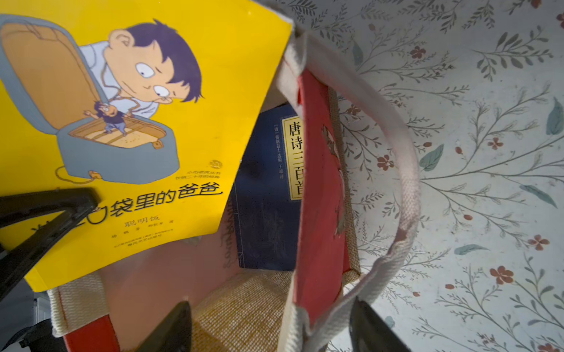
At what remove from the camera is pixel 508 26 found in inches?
10.78

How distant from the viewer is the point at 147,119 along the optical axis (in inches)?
5.48

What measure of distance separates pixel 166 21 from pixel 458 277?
1.181 feet

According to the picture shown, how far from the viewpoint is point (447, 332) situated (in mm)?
294

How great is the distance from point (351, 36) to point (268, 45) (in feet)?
0.830

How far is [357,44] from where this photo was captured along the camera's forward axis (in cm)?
33.0

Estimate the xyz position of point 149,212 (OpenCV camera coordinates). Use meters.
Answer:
(-0.103, 0.026, 0.187)

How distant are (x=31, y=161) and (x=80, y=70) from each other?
0.184ft

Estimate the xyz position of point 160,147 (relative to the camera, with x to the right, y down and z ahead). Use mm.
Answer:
(-78, -17, 155)

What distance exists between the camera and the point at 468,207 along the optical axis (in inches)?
11.27

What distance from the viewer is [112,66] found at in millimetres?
117

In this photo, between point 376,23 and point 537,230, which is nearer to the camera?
point 537,230

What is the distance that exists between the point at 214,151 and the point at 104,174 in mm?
68

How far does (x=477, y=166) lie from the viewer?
28.4cm

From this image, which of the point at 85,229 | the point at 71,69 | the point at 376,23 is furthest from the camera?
the point at 376,23

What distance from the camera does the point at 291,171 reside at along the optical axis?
0.923ft

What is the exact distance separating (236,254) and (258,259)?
3.5 centimetres

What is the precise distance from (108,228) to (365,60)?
1.089 ft

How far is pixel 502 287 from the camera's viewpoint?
0.275 metres

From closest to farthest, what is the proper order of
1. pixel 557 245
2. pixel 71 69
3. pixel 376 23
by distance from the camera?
pixel 71 69 < pixel 557 245 < pixel 376 23

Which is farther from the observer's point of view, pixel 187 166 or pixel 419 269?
pixel 419 269

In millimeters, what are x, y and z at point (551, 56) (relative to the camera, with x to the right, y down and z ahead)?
(278, -115, 262)

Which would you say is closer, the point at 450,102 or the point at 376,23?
the point at 450,102
